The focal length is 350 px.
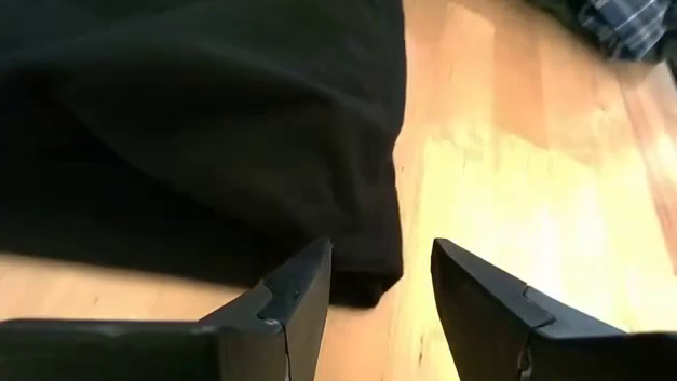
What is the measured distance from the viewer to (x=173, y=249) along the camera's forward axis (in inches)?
5.23

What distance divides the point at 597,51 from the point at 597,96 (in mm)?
81

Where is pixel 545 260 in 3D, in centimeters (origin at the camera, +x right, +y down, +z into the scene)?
(11.7, 4.0, 19.5)

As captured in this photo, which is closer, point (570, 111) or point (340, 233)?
point (340, 233)

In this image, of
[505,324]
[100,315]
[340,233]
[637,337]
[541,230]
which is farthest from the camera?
[541,230]

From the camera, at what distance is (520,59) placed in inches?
11.58

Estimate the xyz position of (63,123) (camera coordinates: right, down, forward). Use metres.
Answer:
(-0.105, -0.026, 0.133)

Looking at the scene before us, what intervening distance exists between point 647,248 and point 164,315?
0.29 metres

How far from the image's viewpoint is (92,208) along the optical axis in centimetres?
13.0

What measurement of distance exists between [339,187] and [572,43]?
33.0 centimetres

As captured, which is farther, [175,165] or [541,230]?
[541,230]

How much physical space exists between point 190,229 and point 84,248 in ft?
0.12

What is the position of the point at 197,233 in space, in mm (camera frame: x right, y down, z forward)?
(-56, 17, 138)

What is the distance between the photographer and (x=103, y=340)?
0.114 feet

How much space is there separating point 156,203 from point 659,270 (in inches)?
11.69

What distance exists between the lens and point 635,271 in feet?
0.71

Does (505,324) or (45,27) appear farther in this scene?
(45,27)

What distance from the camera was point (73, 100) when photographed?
0.13 metres

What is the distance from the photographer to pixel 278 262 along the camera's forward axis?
0.14m

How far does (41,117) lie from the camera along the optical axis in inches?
5.14

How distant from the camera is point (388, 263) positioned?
6.07 inches

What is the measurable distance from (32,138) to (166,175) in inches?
1.95

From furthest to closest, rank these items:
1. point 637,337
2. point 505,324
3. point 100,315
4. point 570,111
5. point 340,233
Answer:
point 570,111, point 340,233, point 100,315, point 505,324, point 637,337
